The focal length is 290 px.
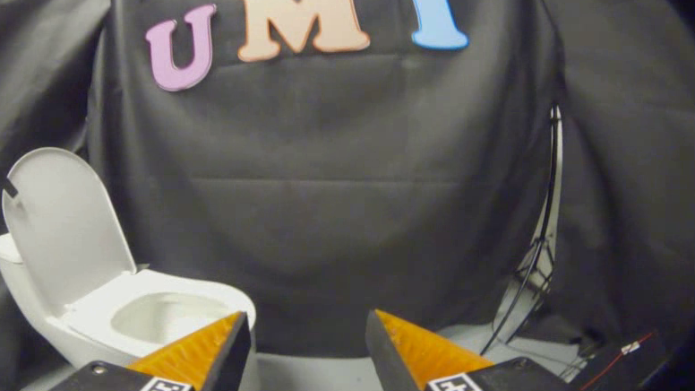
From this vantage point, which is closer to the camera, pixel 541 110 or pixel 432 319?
pixel 541 110

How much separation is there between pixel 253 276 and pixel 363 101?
61.1cm

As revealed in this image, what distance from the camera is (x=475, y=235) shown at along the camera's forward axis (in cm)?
73.0

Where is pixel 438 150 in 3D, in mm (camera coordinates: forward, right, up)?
(662, 220, 122)

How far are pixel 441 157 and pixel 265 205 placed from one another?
457mm

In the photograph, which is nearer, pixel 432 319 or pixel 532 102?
pixel 532 102

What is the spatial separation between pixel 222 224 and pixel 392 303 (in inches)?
21.32

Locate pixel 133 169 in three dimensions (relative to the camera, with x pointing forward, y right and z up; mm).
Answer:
(711, -657, 91)

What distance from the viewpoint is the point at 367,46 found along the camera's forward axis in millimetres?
632

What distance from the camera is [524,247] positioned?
2.586 feet

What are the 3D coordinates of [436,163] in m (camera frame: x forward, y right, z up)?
(0.670, 0.216, 0.086)

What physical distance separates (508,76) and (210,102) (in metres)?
0.814

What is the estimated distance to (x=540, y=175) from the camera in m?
0.732

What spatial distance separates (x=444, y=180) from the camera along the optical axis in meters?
0.680

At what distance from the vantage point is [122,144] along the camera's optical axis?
707 mm

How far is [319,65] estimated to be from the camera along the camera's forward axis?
2.125 ft

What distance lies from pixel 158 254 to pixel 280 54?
78.2 cm

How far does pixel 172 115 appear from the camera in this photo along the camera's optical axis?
0.678 m

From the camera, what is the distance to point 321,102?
2.181 ft

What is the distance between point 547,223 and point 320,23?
3.082ft
